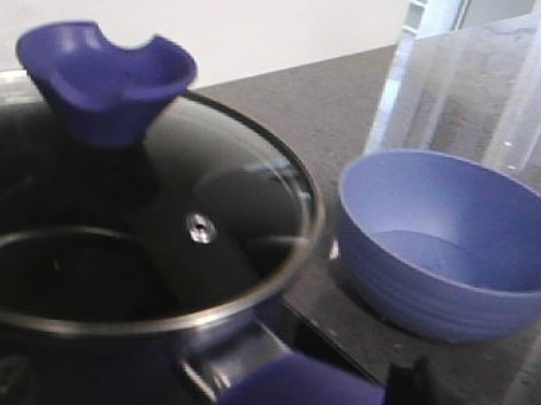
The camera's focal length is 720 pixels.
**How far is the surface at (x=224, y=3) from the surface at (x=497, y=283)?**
about 338mm

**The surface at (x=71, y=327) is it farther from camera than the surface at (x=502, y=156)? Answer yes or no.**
no

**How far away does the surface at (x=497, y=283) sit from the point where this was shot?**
about 491mm

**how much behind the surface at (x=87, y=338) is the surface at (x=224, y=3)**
about 444mm

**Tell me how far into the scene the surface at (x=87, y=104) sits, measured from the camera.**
about 228mm

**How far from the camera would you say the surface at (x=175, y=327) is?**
about 213mm

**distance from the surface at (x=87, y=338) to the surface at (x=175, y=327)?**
about 26mm

